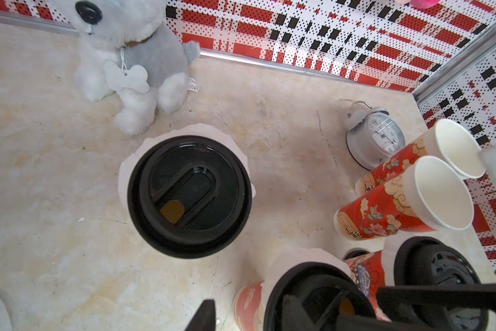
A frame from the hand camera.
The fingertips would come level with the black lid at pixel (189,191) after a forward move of 7.0 cm.
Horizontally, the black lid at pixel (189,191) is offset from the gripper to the left.
